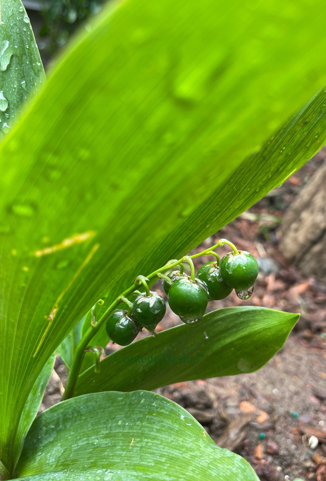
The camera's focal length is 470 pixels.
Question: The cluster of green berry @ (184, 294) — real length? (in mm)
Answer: 35mm

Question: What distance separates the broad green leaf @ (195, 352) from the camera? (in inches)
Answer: 4.9in

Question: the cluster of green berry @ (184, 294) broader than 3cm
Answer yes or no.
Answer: no

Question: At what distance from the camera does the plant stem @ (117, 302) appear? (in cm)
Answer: 10.7cm

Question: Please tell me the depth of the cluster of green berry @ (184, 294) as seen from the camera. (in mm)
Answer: 96mm

